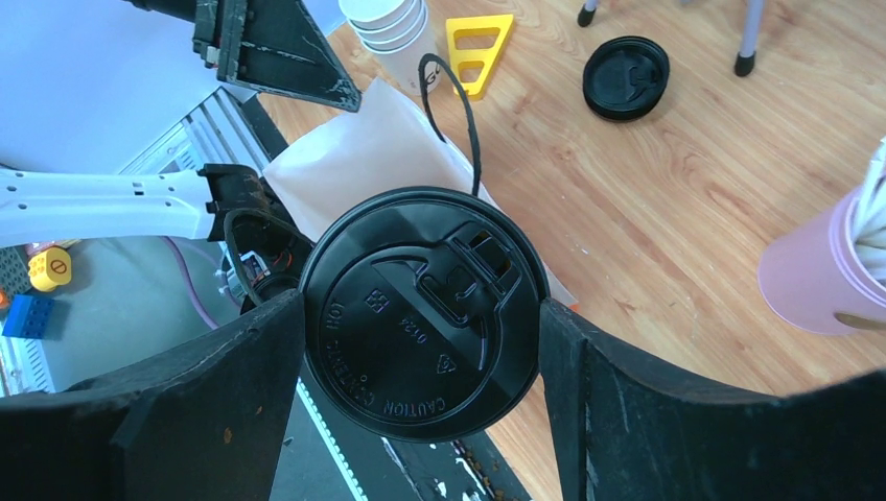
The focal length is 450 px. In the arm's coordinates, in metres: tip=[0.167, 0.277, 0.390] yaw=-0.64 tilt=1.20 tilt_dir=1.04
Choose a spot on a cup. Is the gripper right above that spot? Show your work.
Cup: pixel (822, 292)
Going straight down, the gripper lands at: (420, 302)
Error right in the picture ≈ 0.248 m
Error up in the picture ≈ 0.047 m
Picture right, in the arm's axes = (cos(yaw), sin(yaw)) = (cos(-0.64), sin(-0.64)) = (0.802, -0.597)
Picture up, in the arm's axes = (-sin(yaw), cos(yaw)) = (0.597, 0.802)
Move = error right · picture right + error up · picture up = 0.248 · (0.802, -0.597) + 0.047 · (0.597, 0.802) = (0.227, -0.110) m
Target = tip + move = (0.167, 0.277) + (0.227, -0.110) = (0.394, 0.167) m
Distance to move = √(0.227² + (-0.110)²) = 0.252 m
Lined up (within 0.02 m)? 0.252 ≥ 0.02, so no
